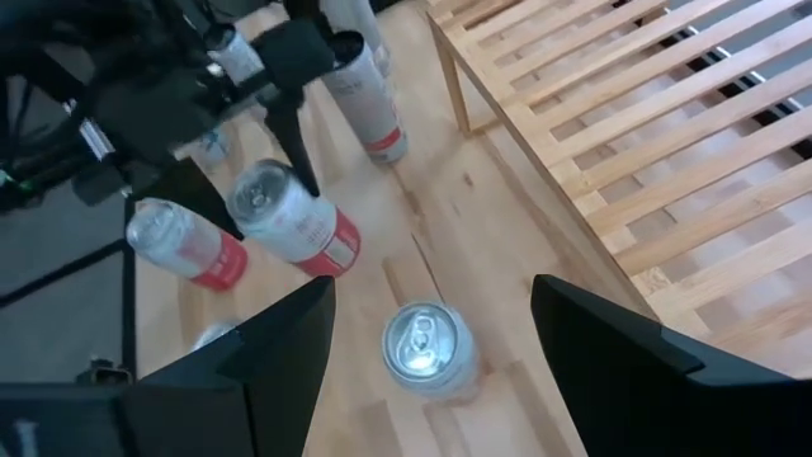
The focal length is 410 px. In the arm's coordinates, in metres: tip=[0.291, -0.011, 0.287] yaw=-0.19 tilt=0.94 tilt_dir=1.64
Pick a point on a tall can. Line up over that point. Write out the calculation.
Tall can: at (429, 347)
Going straight down, the gripper lands at: (531, 417)
Offset right in the picture: about -0.052 m
Offset up in the picture: about 0.033 m
Picture right, in the arm's axes = (cos(yaw), sin(yaw)) = (cos(-0.19), sin(-0.19)) = (0.982, -0.189)
Picture up, in the arm's axes = (-sin(yaw), cos(yaw)) = (0.189, 0.982)
Move = offset right * picture right + offset up * picture up = -0.052 * (0.982, -0.189) + 0.033 * (0.189, 0.982) = (-0.045, 0.042) m
New position = tip + move = (0.291, -0.011) + (-0.045, 0.042) = (0.246, 0.031) m
Length of the move = sqrt((-0.045)^2 + 0.042^2) = 0.062 m
Lined up to begin with (within 0.02 m)? 0.062 >= 0.02, so no
